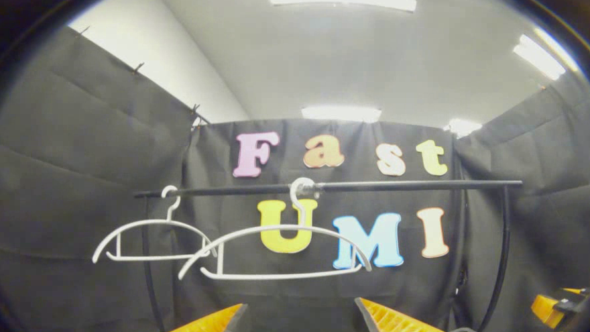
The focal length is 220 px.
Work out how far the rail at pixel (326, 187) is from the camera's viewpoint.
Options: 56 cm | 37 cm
37 cm

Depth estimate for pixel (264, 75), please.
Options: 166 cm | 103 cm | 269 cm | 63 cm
269 cm

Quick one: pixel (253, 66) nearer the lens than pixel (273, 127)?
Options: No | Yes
No

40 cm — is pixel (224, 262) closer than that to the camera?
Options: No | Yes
No

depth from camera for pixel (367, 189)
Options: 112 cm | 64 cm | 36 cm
36 cm

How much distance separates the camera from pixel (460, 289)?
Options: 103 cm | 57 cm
57 cm

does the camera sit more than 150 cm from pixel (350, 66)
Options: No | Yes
Yes

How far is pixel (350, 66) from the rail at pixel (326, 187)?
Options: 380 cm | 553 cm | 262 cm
262 cm

